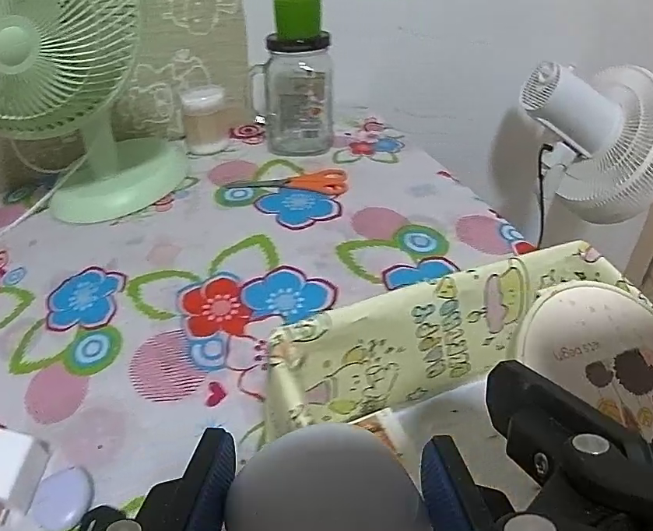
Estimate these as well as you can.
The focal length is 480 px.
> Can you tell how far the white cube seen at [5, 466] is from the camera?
Roughly 0.218 m from the viewpoint.
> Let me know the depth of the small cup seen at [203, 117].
About 0.541 m from the camera.
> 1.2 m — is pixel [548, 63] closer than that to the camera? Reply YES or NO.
YES
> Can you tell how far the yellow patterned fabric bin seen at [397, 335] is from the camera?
Roughly 0.224 m.
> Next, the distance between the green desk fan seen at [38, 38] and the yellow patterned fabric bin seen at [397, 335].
roughly 0.349 m
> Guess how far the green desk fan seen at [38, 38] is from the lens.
I'd say 0.300 m.
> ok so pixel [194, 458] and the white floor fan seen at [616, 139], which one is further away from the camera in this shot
That's the white floor fan seen at [616, 139].
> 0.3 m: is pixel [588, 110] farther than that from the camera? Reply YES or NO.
YES
